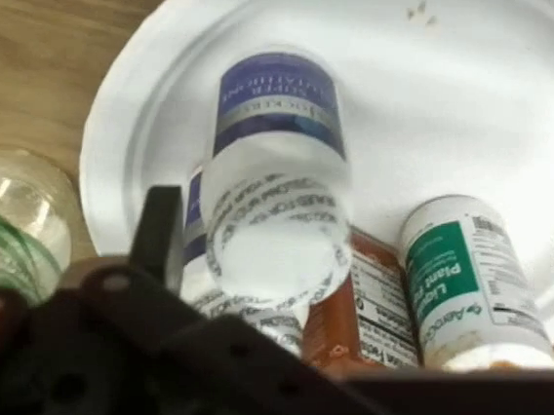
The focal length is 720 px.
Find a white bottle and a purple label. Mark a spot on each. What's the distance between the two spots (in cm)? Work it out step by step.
White bottle: at (474, 310), depth ≈ 23.5 cm
Purple label: at (279, 95), depth ≈ 21.9 cm
Difference across the image ≈ 9.5 cm
Depth difference = 23.5 - 21.9 = 1.6 cm
Straight-line distance = √(difference across the image² + depth difference²) = √(9.5² + 1.6²) = 9.6 cm
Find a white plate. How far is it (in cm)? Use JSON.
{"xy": [492, 44], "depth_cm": 24.8}
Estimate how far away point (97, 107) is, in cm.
24.3
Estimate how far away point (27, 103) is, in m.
0.27
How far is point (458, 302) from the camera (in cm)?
24.0
